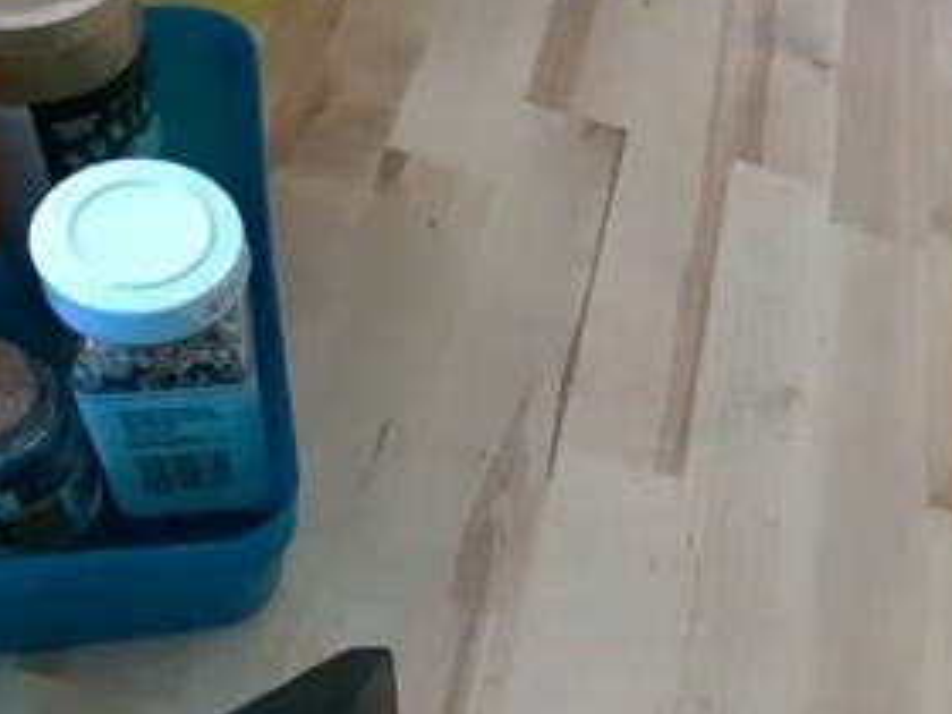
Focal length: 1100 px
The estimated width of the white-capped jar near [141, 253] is 3.8 cm.
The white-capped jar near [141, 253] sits 24.1 cm from the camera.
